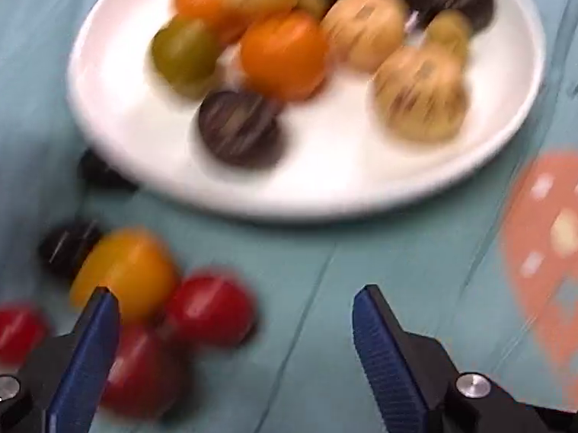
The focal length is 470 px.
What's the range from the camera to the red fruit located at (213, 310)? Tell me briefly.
About 0.163 metres.
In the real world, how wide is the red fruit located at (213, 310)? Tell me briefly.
Something like 0.034 metres.
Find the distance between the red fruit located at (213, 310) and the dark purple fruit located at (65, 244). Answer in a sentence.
The distance is about 0.072 metres.
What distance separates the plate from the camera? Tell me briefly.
About 0.206 metres from the camera.
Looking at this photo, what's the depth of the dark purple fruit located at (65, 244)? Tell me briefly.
About 0.188 metres from the camera.
